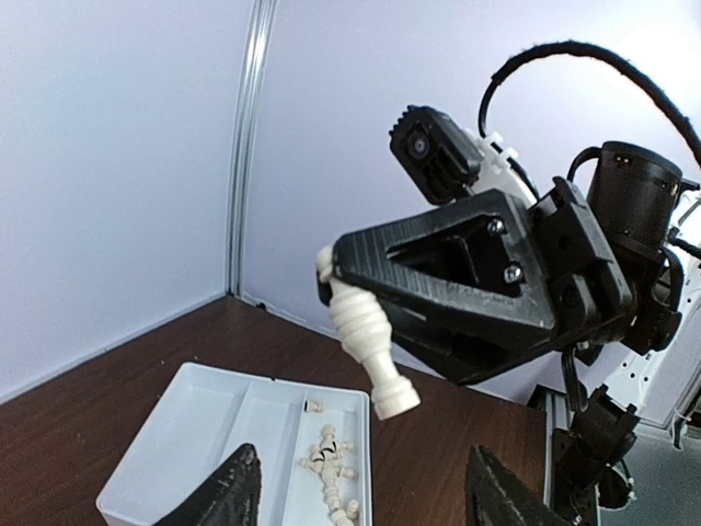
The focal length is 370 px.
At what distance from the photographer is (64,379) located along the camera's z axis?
0.429m

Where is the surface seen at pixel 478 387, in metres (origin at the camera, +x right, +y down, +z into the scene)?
(0.222, 0.215, 0.653)

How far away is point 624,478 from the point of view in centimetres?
40.2

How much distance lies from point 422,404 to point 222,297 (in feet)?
1.616

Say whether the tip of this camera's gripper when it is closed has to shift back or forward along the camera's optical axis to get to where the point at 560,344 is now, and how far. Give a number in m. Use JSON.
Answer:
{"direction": "forward", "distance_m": 0.038}

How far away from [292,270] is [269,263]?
6.3 centimetres

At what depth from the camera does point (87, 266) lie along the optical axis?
1.598 ft

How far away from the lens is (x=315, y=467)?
15.69 inches

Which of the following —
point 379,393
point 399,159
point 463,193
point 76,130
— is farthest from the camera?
point 76,130

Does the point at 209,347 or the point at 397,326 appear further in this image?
the point at 209,347

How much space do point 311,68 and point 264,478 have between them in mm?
703

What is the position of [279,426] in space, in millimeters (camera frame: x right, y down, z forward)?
(-109, 206, 461)

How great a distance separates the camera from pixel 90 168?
45.0 cm

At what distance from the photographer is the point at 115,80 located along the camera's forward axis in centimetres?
43.6

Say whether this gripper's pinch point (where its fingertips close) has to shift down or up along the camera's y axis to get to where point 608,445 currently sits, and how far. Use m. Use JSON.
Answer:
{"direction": "down", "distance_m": 0.150}

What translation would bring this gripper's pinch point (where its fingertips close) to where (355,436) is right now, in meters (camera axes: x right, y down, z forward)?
(-0.008, 0.166, 0.370)

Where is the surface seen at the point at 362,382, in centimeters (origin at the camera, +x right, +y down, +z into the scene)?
(0.2, 18.0, 59.1)

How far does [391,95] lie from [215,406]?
22.90 inches

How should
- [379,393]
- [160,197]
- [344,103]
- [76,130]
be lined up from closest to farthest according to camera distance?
[379,393] < [76,130] < [160,197] < [344,103]

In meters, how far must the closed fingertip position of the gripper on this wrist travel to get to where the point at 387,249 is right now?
0.067

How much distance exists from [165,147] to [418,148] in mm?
566

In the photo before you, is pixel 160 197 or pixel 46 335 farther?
pixel 160 197

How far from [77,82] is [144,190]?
22.7 centimetres

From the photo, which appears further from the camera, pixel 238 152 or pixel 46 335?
pixel 238 152

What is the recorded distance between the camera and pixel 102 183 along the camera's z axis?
1.571 ft

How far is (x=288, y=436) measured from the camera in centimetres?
44.8

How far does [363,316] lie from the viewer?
110 mm
